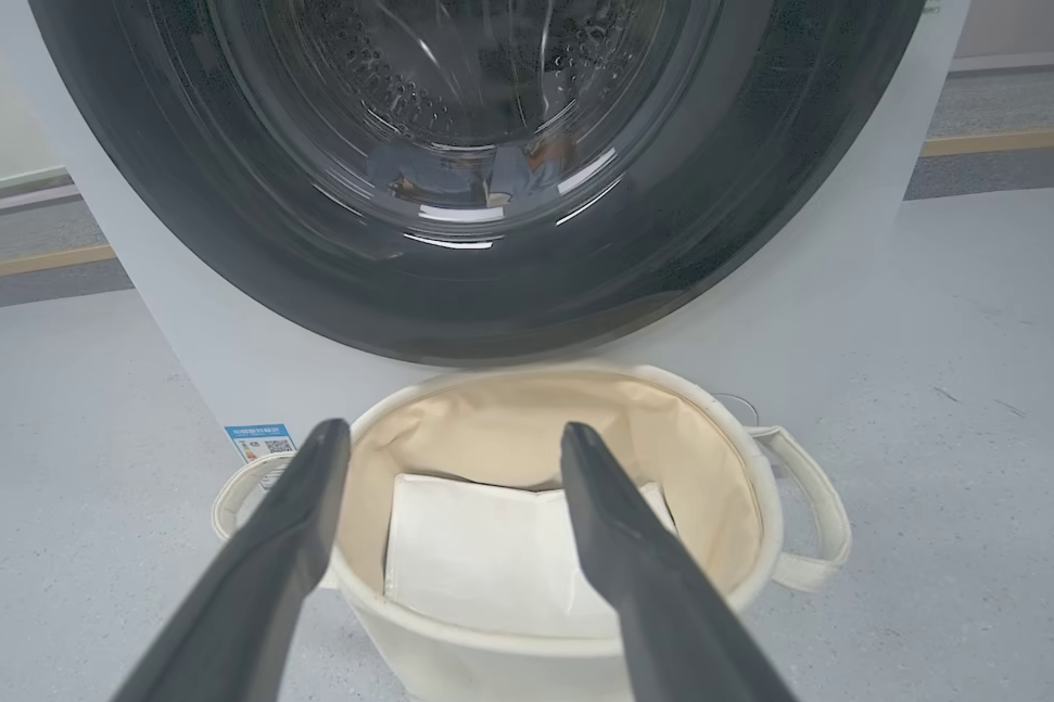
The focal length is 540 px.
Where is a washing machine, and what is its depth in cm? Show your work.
Pixel: (415, 188)
Edges: (102, 228), (888, 228)
Apparent size = 888 − 102 = 786 px
Physical size ≈ 59.7 cm
Distance from the camera = focal length × physical size ÷ apparent size = 540 × 59.7 ÷ 786 = 41.0 cm
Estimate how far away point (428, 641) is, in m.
0.315
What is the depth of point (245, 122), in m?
0.350
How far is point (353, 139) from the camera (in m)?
0.408
